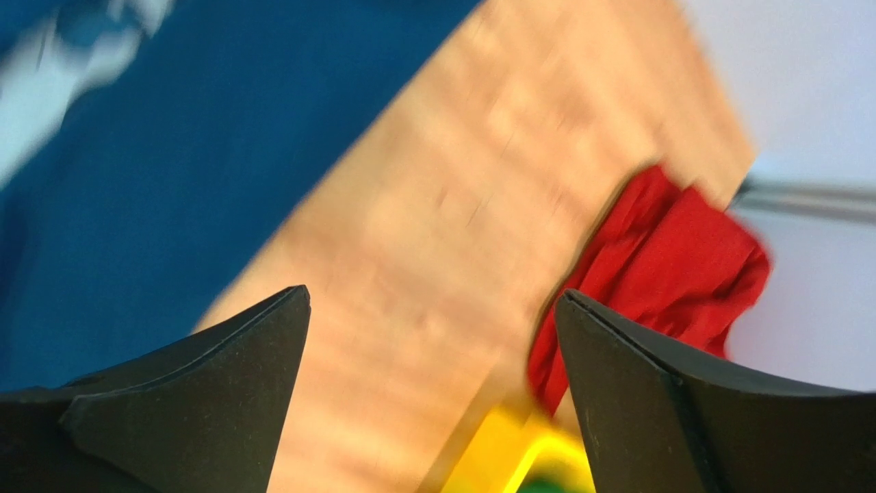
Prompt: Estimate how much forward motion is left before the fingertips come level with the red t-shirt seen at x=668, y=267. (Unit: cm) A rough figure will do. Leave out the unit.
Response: 15

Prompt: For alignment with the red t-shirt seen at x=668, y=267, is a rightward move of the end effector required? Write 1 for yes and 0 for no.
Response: 1

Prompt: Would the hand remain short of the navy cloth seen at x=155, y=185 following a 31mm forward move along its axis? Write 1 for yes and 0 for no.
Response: 1

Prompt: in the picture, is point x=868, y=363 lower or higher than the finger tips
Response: lower

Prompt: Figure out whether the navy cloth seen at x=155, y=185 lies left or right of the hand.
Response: left

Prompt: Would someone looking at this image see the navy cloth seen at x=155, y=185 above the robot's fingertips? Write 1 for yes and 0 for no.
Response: 1

